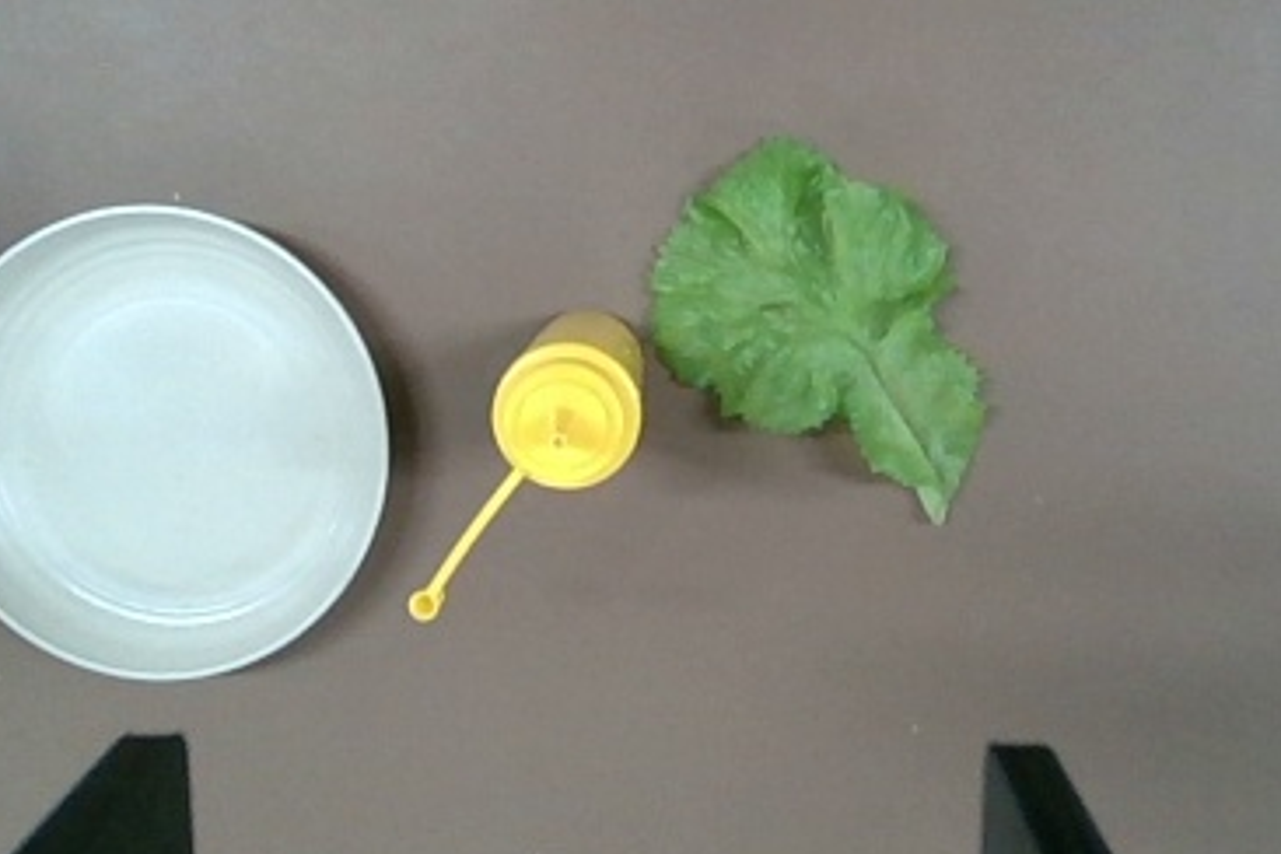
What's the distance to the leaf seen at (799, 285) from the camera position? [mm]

560 millimeters

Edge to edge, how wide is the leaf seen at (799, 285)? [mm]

143 millimeters

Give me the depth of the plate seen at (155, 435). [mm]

575 millimeters

